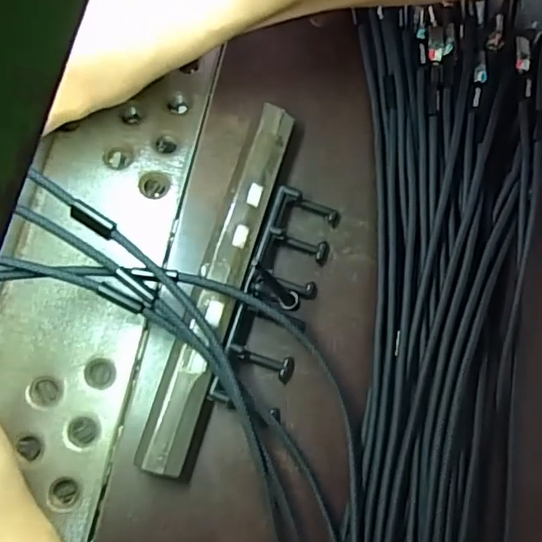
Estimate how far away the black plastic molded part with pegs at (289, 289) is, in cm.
26.2
